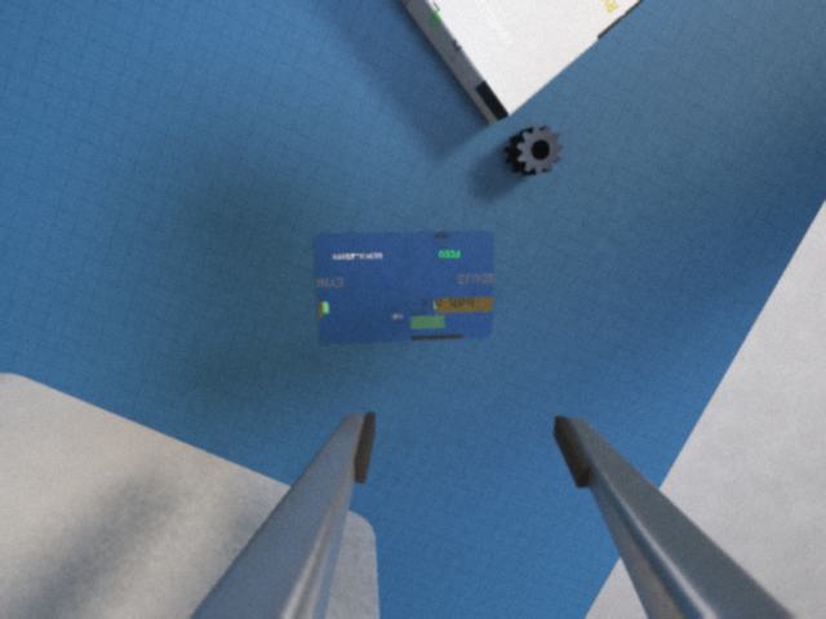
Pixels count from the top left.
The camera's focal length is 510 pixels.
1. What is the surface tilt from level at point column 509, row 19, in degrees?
0
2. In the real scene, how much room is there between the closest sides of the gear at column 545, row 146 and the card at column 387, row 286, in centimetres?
2.9
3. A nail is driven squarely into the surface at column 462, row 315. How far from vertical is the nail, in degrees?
0
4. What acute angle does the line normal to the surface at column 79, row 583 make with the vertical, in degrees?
90
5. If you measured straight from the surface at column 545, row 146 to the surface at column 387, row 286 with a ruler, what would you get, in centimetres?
9.6
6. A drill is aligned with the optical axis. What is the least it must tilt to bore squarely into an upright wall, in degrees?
75
